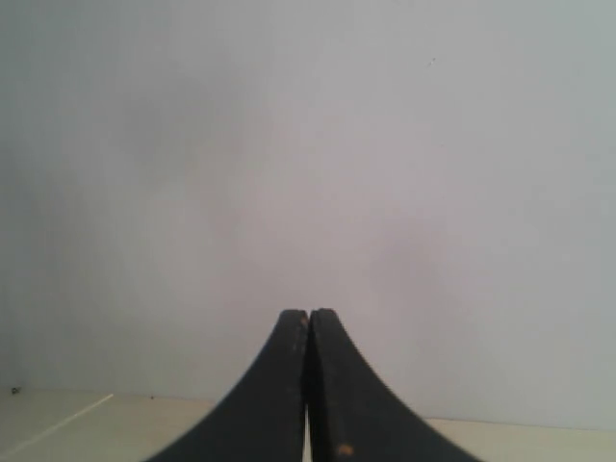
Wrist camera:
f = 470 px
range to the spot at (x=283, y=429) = 0.068 meters
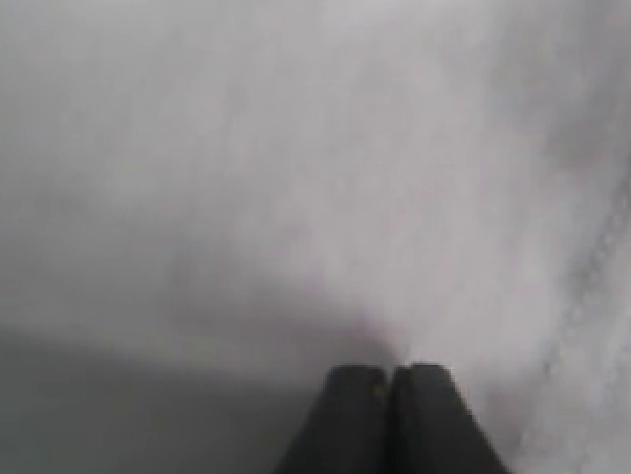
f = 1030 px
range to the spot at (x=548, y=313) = 0.125 meters
